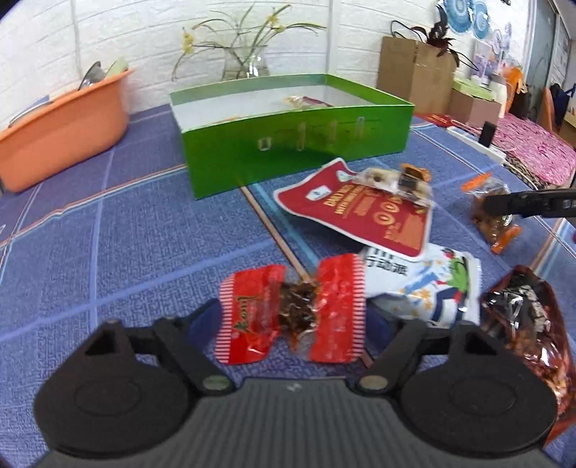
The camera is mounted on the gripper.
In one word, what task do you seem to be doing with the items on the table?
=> Packing
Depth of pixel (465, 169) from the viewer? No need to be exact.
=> ~32 cm.
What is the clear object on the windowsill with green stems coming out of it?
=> A glass vase
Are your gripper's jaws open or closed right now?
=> Open
